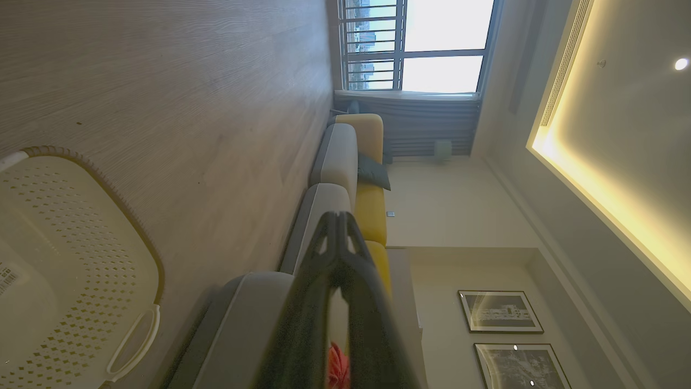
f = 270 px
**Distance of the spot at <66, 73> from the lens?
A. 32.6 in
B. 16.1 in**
B

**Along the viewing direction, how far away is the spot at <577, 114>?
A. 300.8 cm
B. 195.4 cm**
A

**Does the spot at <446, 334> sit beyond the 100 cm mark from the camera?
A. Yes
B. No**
A

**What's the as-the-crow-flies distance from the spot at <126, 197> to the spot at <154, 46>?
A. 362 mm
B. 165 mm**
A

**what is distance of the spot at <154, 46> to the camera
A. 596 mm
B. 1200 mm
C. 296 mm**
A

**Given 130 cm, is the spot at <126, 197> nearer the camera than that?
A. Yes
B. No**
A

